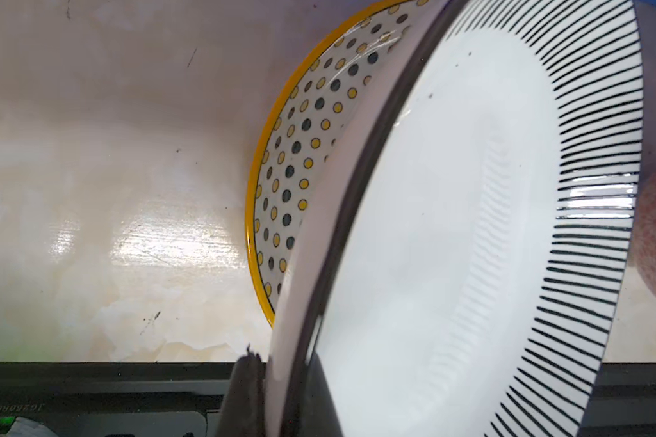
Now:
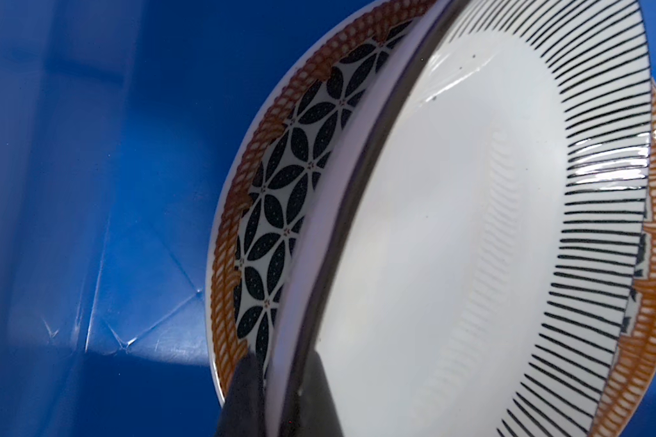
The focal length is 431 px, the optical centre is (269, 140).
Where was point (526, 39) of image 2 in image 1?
moved
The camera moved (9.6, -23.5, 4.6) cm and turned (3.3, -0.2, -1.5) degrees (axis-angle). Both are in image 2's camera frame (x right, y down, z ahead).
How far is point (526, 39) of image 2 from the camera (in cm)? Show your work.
Match in image 1: it moved, so can't triangulate
Estimated depth ≈ 13.6 cm
